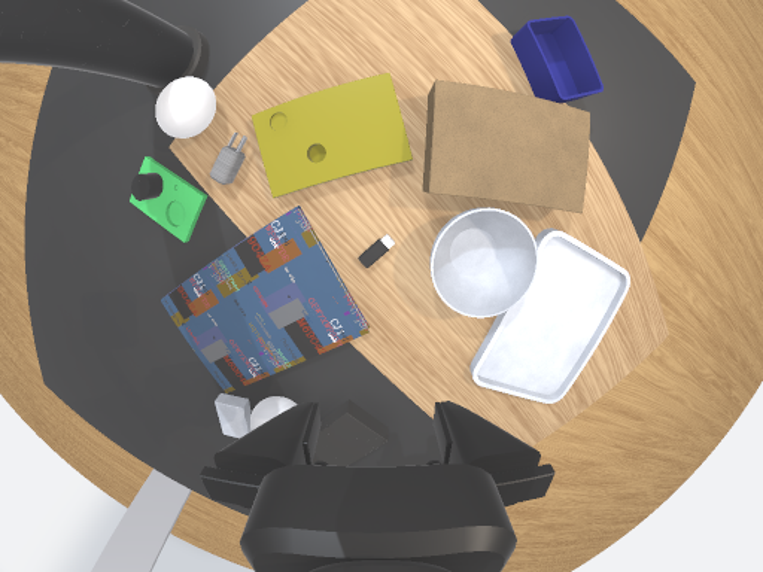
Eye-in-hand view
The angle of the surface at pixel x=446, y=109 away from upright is 90 degrees.
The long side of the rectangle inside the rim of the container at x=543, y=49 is 8.1cm.
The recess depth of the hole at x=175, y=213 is 0.7cm.
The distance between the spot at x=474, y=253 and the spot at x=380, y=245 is 10.0cm.
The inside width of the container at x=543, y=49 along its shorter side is 5.4cm.
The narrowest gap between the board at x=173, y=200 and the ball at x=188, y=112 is 5.0cm.
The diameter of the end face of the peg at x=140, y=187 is 3.1cm.
